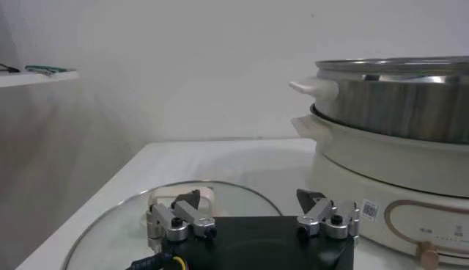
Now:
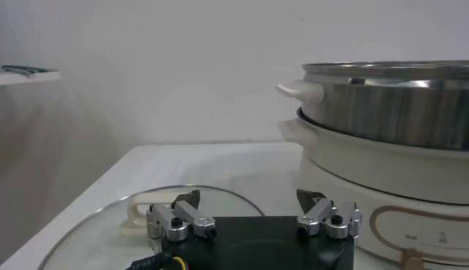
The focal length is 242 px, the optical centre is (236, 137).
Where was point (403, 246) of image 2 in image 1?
[418, 239]
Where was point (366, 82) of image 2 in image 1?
[381, 78]
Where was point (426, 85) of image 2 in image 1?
[442, 81]
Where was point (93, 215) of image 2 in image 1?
[115, 207]
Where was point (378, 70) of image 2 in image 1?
[392, 66]
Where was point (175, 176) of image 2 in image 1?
[189, 172]
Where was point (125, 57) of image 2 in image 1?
[138, 56]
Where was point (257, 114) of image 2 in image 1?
[268, 111]
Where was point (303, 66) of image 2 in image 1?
[316, 63]
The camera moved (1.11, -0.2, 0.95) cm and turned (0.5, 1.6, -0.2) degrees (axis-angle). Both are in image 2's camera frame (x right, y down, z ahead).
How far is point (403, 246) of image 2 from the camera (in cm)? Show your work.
Same point in image 1: (418, 239)
Lens distortion: small
Without the rotation = (418, 239) rotated by (-0.5, -1.6, 0.2) degrees = (408, 240)
Disparity in y = 240 - 246 = -6 px, too small to triangulate
Estimated depth ≈ 25.6 cm
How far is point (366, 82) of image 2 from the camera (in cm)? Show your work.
Same point in image 1: (381, 78)
Lens distortion: small
Without the rotation = (381, 78) rotated by (-0.5, -1.6, 0.2) degrees = (372, 82)
Disparity in x = 372 - 366 = 6 px, too small to triangulate
Estimated depth ≈ 24.2 cm
